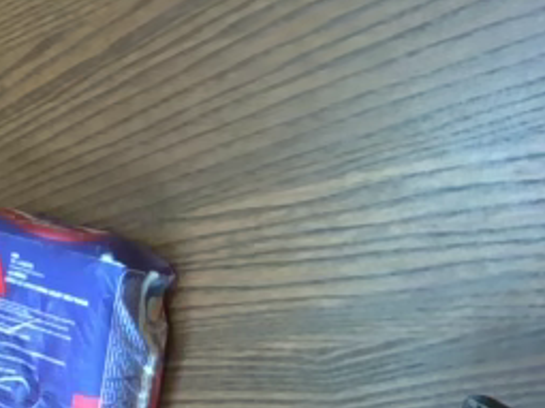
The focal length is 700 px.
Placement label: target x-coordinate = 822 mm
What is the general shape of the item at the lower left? It is roughly rectangular and block-like, with slightly rounded corners.
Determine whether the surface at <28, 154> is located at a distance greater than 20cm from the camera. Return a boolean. True
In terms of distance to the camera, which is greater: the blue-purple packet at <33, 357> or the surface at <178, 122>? The surface at <178, 122> is further away.
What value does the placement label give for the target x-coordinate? 822 mm
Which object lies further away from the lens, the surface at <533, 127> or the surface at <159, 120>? the surface at <159, 120>
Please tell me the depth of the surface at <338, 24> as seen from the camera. Close to 32.6cm.
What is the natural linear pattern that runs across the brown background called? Grain
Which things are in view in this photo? A blue-purple packet, a wood-patterned surface and part of a small dark object at the bottom edge are in view.
